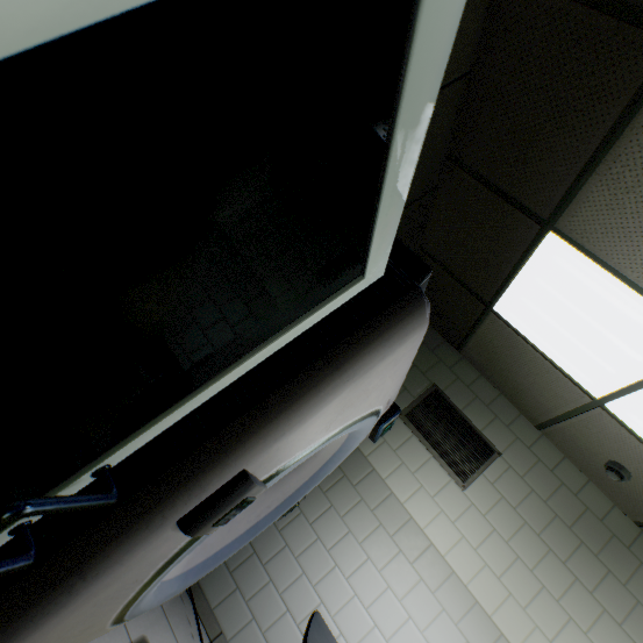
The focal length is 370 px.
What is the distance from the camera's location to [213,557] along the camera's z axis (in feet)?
7.80

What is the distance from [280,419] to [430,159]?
6.44 feet

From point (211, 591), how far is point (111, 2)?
3874 millimetres

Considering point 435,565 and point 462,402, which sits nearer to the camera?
point 435,565

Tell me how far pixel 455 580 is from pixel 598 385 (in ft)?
6.37

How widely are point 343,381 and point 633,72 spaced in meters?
1.67

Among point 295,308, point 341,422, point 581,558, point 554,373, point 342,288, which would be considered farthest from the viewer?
point 581,558

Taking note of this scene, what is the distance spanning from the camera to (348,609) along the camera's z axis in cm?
305

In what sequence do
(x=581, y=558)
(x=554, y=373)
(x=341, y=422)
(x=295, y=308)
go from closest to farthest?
(x=295, y=308) < (x=341, y=422) < (x=554, y=373) < (x=581, y=558)

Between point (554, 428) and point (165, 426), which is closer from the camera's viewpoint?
point (165, 426)

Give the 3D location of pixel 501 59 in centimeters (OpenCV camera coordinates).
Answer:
(90, -131, 182)

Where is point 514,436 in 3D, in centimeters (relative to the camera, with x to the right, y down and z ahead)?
(184, 109, 355)

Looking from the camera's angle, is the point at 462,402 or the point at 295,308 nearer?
the point at 295,308

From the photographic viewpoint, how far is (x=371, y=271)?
117 centimetres

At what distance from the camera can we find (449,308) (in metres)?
3.57

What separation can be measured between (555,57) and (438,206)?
49.2 inches

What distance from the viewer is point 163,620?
2.63 metres

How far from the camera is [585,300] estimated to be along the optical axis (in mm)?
2250

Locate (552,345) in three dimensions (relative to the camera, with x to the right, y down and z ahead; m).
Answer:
(1.69, 0.17, 2.71)

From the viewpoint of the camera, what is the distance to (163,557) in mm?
1347

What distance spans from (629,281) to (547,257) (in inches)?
17.6

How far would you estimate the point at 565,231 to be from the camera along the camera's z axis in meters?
2.09

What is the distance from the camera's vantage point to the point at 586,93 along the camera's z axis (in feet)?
5.28
